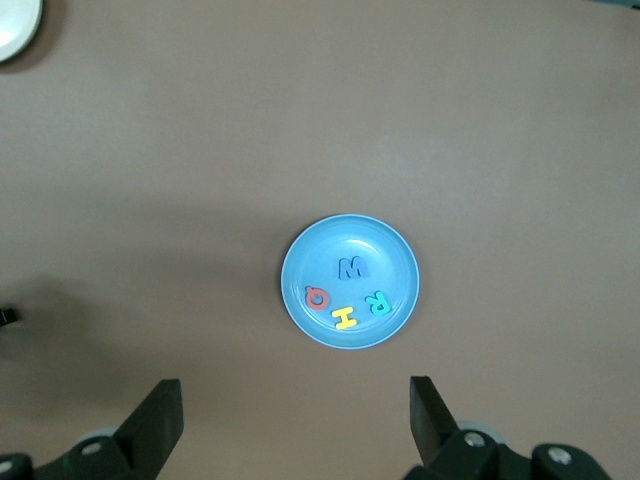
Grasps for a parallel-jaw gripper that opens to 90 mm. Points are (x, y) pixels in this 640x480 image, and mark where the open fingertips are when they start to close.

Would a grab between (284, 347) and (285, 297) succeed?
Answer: No

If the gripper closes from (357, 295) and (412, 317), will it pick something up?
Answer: Yes

